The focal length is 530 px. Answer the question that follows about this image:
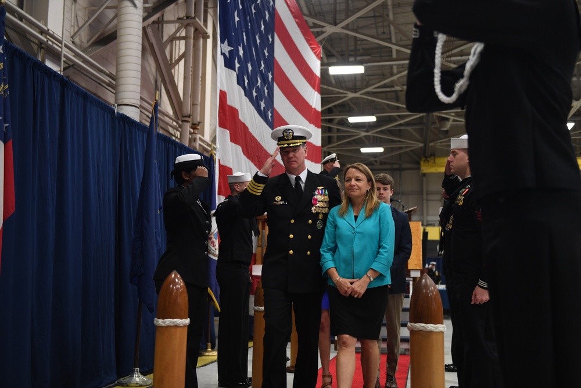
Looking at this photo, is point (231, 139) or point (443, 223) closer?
point (443, 223)

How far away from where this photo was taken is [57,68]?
561cm

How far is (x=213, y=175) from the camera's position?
18.8ft

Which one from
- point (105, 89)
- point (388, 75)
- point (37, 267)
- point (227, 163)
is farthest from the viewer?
point (388, 75)

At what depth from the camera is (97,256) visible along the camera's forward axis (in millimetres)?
4031

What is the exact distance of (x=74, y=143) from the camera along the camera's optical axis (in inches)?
153

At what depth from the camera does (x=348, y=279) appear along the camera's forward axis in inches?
114

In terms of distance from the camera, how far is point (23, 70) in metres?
3.39

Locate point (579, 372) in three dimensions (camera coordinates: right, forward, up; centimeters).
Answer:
(59, 108, -36)

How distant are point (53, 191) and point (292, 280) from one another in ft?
5.91

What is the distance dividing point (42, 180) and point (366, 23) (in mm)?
11604

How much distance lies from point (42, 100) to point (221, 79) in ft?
4.28

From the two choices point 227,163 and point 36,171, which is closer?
point 36,171

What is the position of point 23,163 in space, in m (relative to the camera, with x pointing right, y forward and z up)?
(-1.67, 3.33, 0.19)

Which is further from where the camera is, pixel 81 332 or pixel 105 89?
pixel 105 89

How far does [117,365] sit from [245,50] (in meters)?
2.91

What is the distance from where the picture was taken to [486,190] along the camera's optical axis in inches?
46.2

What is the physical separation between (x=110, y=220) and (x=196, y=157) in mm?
1127

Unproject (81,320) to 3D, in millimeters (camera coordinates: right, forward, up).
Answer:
(-1503, 3824, -907)

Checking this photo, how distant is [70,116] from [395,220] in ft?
8.22

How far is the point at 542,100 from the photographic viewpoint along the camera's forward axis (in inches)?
45.5

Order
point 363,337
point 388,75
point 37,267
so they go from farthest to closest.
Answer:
point 388,75 → point 37,267 → point 363,337

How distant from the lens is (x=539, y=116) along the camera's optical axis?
3.78ft
